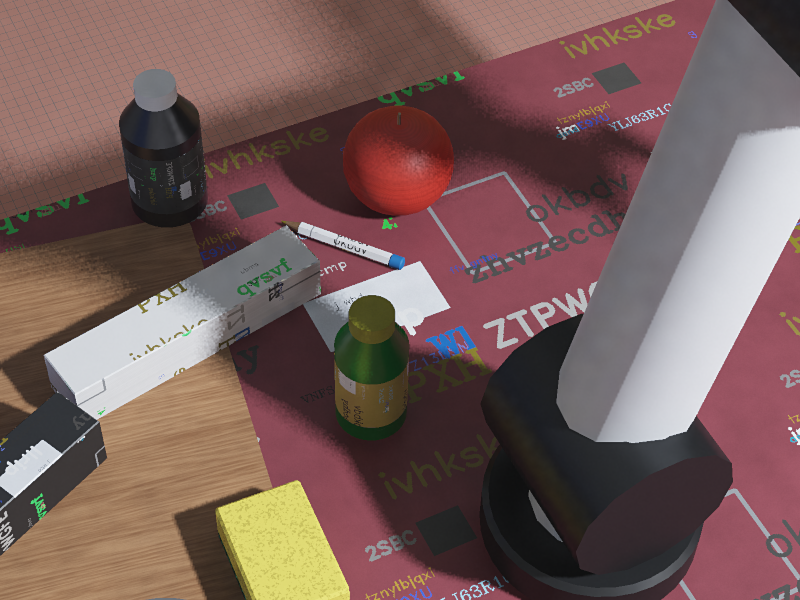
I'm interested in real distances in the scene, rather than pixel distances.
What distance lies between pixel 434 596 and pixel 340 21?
4.647ft

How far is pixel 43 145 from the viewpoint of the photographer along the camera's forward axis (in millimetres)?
2159

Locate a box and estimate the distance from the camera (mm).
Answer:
(185, 323), 1125 mm

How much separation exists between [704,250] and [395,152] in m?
0.396

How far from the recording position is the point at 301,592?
1001mm

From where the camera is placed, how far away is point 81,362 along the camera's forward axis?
110.2 cm

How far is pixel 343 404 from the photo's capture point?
3.595ft

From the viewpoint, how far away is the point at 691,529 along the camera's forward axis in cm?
100.8

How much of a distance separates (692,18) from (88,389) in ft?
2.051

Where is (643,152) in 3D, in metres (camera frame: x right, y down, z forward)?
(0.192, -0.116, 1.293)

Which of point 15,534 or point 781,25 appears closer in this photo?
point 781,25

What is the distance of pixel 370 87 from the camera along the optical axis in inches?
88.22

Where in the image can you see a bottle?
(163, 152)

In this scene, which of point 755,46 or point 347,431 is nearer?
point 755,46

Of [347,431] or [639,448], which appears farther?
[347,431]

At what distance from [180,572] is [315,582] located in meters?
0.097

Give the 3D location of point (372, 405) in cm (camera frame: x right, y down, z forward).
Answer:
(-1.8, 7.0, 108.2)

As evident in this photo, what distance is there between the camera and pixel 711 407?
113.7 centimetres

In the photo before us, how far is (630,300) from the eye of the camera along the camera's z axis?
2.885ft
